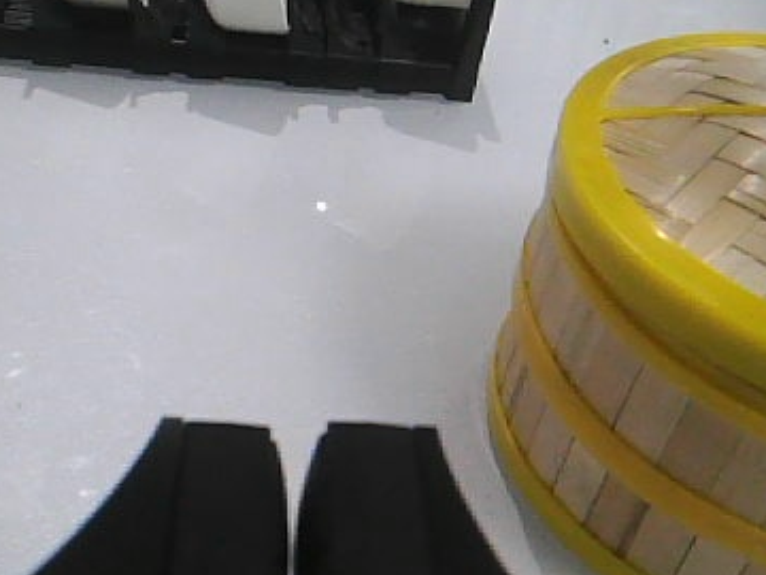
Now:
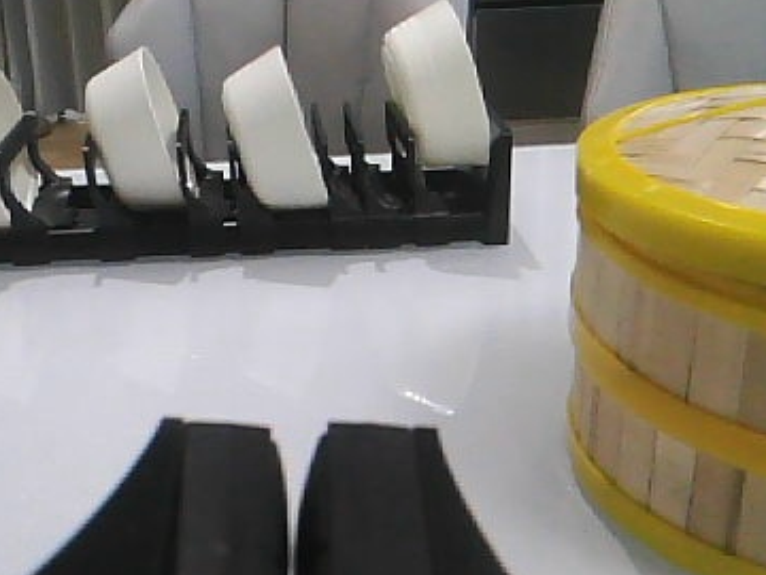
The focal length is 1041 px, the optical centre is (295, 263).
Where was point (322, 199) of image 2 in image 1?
[282, 27]
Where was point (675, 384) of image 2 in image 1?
[604, 409]
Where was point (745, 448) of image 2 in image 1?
[658, 486]
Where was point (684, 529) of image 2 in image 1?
[581, 522]
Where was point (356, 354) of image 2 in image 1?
[293, 233]
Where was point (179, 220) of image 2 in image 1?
[123, 29]
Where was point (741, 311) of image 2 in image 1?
[687, 377]
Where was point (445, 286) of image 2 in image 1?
[397, 150]
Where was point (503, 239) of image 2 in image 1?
[467, 96]
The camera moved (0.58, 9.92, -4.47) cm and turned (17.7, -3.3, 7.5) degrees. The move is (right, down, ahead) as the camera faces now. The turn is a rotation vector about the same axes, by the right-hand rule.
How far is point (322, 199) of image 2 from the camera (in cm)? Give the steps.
In image 1: (282, 27)
Lens distortion: small
With the camera's turn undone = (282, 27) rotated by (-17.7, 3.3, -7.5) degrees = (333, 352)
Parallax in y = 352 − 199 = 153 px
Pixels from centre = 352 − 263 = 89 px
Depth = (focal length × move down − pixels from centre × move ahead) ÷ parallax = (1041 × 9.92 − 89 × (-4.47)) ÷ 153 = (10326.72 − (-397.83)) ÷ 153 = 10724.55 ÷ 153 = 70.1 cm
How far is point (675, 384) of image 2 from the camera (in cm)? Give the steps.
In image 1: (604, 409)
Lens distortion: small
With the camera's turn undone = (604, 409) rotated by (-17.7, 3.3, -7.5) degrees = (744, 717)
Parallax in y = 717 − 384 = 333 px
Pixels from centre = 717 − 263 = 454 px
Depth = (focal length × move down − pixels from centre × move ahead) ÷ parallax = (1041 × 9.92 − 454 × (-4.47)) ÷ 333 = (10326.72 − (-2029.38)) ÷ 333 = 12356.1 ÷ 333 = 37.1 cm
